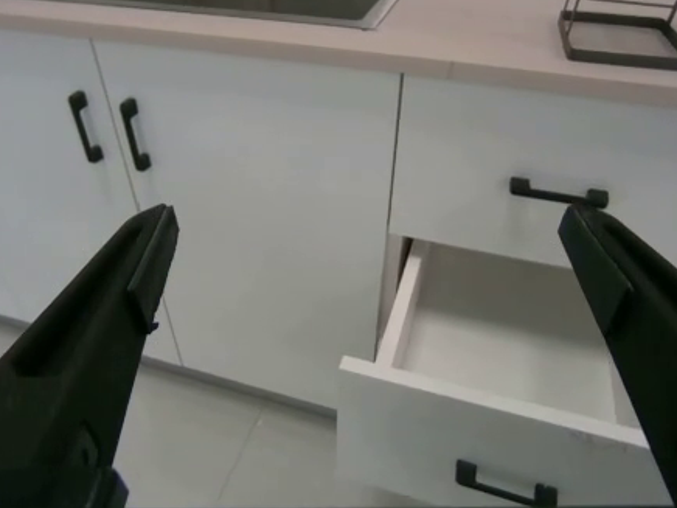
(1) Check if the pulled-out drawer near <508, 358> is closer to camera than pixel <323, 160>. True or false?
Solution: false
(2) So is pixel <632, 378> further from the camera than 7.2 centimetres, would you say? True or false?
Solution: true
